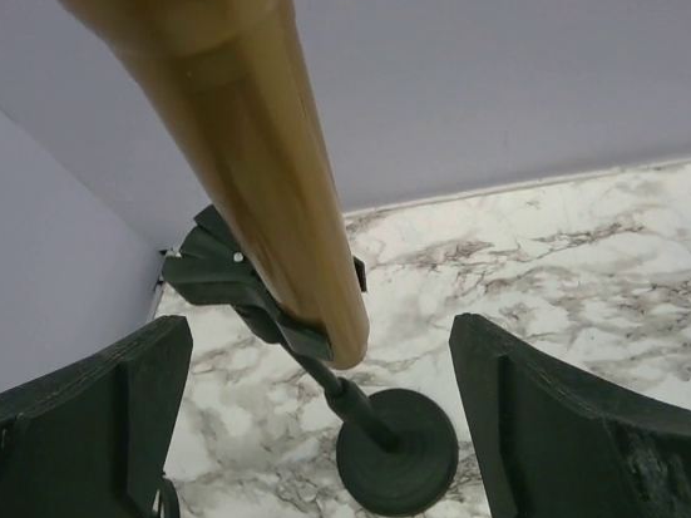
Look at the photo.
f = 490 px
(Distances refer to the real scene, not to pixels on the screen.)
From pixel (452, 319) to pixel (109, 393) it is 16.9 in.
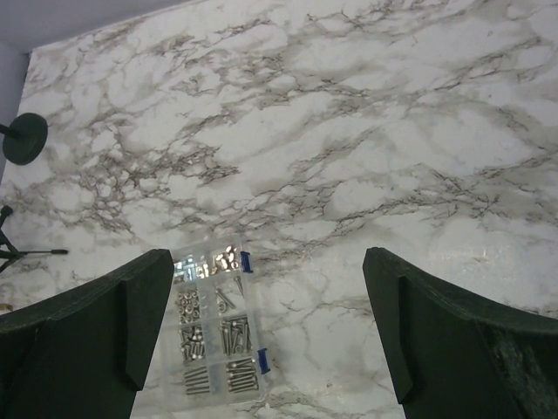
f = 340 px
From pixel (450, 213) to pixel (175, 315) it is 15.1 in.
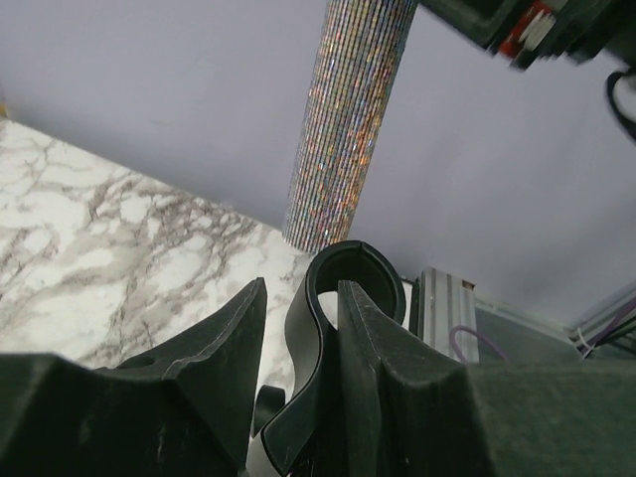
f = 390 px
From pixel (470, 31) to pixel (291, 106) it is 16.8 in.
